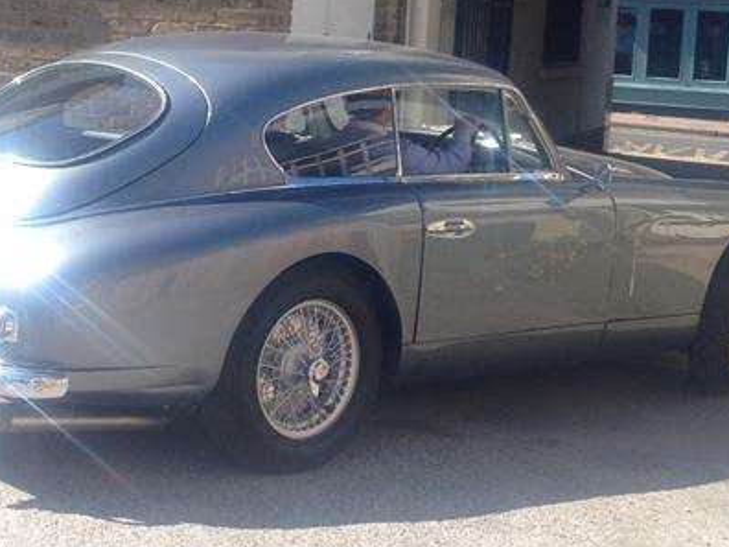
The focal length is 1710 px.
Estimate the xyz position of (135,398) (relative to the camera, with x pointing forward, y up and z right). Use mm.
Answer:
(5647, -407, -750)

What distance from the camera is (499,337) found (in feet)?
22.0

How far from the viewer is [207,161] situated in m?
5.95

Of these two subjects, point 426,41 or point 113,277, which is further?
point 426,41

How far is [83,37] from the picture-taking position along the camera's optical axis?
9.64 metres

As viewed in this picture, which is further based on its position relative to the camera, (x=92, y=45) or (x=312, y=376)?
(x=92, y=45)

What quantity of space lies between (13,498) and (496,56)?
9.30 meters

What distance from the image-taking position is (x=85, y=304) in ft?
18.0

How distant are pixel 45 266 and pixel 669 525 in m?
2.23

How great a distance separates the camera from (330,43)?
23.0 ft

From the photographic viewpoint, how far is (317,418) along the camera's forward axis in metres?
6.16

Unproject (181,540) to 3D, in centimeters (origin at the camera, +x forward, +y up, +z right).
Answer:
(535, -82, -56)

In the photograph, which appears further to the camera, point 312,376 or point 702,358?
point 702,358

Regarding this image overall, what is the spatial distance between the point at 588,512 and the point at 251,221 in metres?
1.51

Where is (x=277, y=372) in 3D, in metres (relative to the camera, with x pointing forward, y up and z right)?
(6.01, -0.34, -0.30)

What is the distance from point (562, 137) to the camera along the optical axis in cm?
1688

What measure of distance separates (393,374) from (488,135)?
3.63ft

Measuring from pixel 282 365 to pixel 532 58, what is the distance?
10.3 m

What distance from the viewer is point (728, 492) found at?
624 centimetres

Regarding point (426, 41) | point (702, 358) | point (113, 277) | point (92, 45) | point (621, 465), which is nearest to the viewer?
point (113, 277)

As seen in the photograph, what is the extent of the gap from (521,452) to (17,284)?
215 centimetres

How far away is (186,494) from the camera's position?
5797mm

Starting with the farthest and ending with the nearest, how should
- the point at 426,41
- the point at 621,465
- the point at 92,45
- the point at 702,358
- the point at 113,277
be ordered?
the point at 426,41 > the point at 92,45 > the point at 702,358 > the point at 621,465 > the point at 113,277
